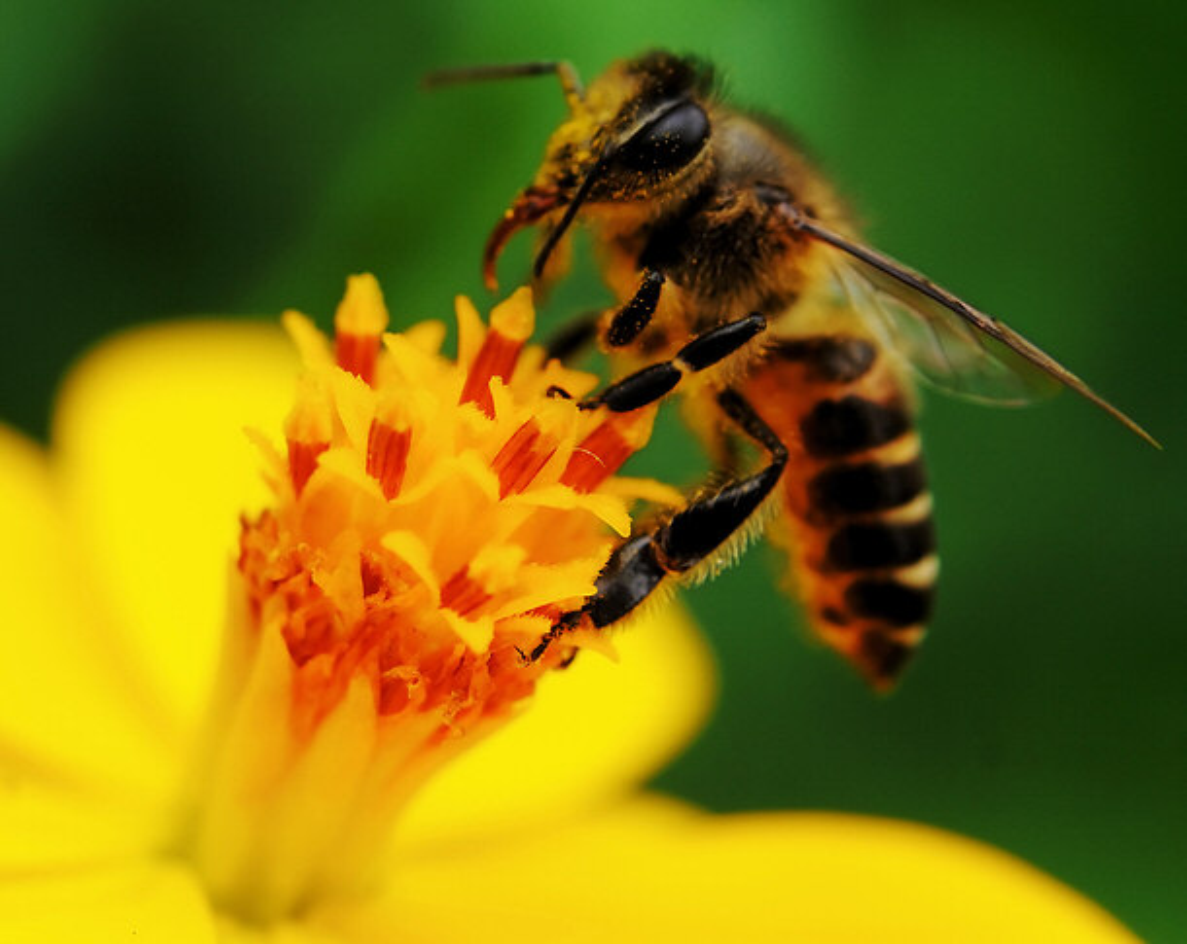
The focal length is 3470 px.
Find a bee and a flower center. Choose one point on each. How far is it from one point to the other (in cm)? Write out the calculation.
Bee: pixel (759, 349), depth: about 5.4 cm
Flower center: pixel (394, 586), depth: about 5.1 cm
Offset across the image: about 0.7 cm
Depth offset = 5.4 - 5.1 = 0.3 cm
Distance = sqrt(offset across the image^2 + depth offset^2) = sqrt(0.7^2 + 0.3^2) = 0.8 cm
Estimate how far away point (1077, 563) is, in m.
0.065
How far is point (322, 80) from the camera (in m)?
0.064
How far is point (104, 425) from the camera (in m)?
0.060
